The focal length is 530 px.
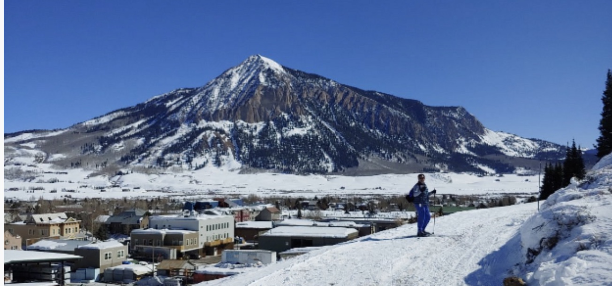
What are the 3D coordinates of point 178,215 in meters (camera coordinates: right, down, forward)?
(-12.90, 7.37, 53.31)

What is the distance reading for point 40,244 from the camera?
41594 mm

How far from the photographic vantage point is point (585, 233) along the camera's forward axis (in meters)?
6.81

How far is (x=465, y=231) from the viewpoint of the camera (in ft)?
39.6

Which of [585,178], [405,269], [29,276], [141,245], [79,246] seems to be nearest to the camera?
[405,269]

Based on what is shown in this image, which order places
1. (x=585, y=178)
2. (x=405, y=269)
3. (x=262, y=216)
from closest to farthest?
(x=405, y=269), (x=585, y=178), (x=262, y=216)

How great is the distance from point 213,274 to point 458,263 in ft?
56.0

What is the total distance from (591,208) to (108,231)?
205 ft

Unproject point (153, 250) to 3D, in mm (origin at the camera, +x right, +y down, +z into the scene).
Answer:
(-12658, 8939, 43781)

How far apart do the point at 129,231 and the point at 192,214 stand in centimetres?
1376

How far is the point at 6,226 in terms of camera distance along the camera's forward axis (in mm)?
55250

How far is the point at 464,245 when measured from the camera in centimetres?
1021

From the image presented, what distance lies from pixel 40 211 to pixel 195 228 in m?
42.2

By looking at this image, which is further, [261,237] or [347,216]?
[347,216]

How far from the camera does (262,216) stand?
71.0m

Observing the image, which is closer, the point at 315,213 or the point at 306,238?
the point at 306,238

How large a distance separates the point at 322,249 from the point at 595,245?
22.8 ft

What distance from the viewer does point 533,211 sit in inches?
605

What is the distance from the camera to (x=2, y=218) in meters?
4.30

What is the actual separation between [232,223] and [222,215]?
1377mm

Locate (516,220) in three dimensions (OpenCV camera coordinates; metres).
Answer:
(5.31, 1.95, 13.33)

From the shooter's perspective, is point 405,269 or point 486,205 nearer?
point 405,269

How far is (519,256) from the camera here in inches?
312
